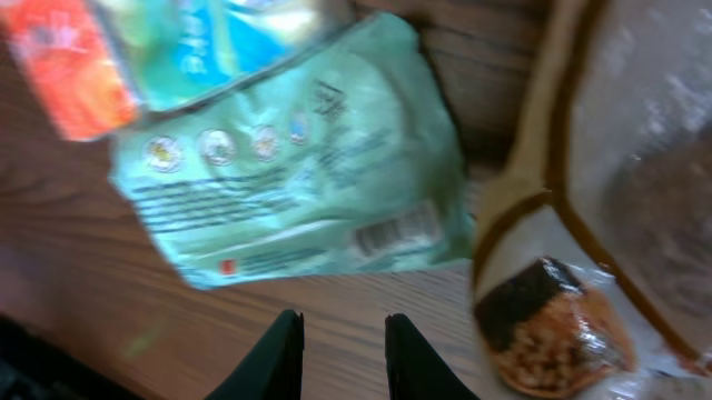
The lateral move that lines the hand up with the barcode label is seventeen millimetres to the right.
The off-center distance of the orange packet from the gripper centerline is one hundred two millimetres to the left.
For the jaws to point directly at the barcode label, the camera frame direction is up.
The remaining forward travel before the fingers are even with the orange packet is sixty-two millimetres.
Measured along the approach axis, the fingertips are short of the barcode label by twenty-six millimetres.
